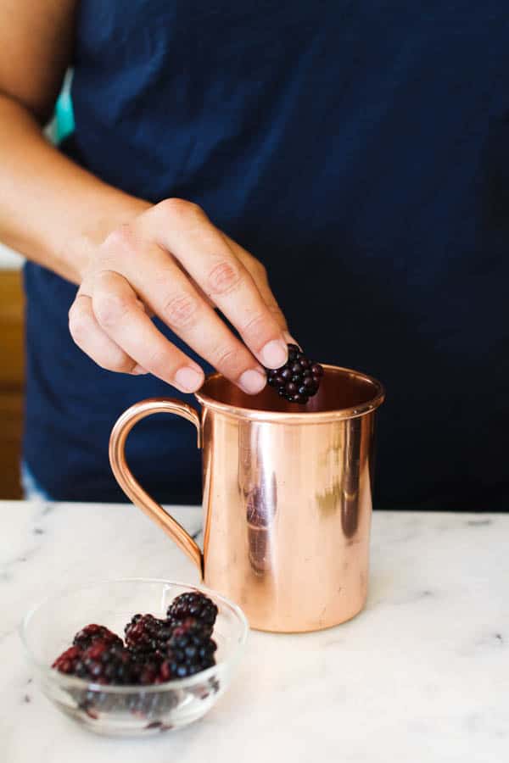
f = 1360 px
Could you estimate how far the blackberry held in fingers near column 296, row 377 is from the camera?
Close to 0.644 m.

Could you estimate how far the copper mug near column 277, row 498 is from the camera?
Close to 0.620 m.

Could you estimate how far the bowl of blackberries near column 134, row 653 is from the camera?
Close to 0.572 m.

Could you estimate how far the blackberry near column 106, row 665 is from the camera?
Close to 0.547 m.

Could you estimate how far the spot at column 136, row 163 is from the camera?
Close to 0.870 m.

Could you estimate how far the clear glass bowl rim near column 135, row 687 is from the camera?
Close to 0.534 m.

